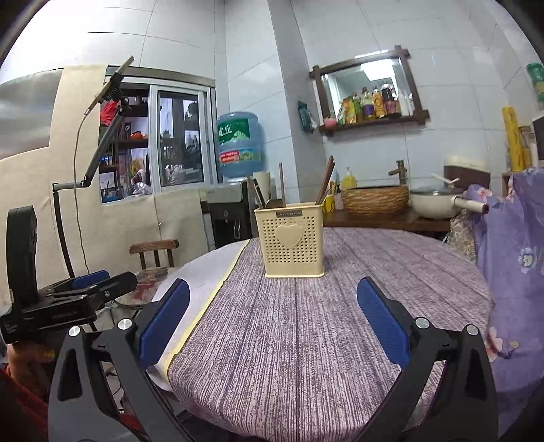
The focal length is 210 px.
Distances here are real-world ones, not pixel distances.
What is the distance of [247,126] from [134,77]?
793 millimetres

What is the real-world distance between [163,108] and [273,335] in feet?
4.46

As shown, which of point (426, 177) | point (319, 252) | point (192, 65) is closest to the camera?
point (319, 252)

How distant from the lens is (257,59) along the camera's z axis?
3.699ft

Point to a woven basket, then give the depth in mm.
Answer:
[376,199], 875 mm

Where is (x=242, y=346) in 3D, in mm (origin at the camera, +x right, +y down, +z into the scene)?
(-41, 171, 242)

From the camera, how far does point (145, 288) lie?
0.66 m

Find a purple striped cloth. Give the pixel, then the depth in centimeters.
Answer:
(323, 323), 27.4 centimeters

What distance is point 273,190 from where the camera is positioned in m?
1.26

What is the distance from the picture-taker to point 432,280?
307mm

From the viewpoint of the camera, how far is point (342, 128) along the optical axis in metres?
1.24

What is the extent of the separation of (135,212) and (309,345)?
1.04 m

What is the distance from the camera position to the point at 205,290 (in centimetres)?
41.7

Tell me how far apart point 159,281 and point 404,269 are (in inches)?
32.29

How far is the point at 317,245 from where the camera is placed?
1.373 ft

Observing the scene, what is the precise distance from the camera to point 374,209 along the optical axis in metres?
0.90

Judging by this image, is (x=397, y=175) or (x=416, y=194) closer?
(x=416, y=194)

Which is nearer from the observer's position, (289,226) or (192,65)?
(289,226)

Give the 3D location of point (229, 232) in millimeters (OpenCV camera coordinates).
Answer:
(-254, 73, 1212)
